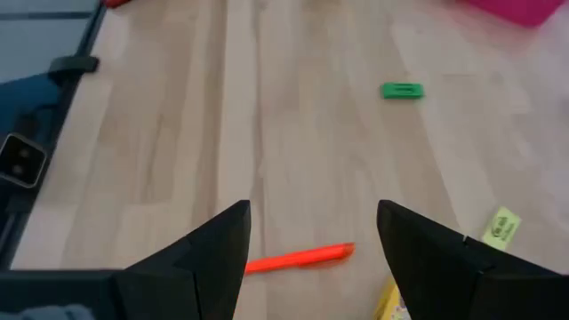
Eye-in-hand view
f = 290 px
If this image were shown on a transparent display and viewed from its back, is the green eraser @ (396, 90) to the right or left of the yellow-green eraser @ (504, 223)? right
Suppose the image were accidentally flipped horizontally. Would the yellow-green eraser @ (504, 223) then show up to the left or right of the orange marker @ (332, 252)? left
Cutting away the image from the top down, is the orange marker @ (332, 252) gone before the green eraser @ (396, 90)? no
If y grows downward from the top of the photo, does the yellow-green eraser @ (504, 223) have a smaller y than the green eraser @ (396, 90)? no
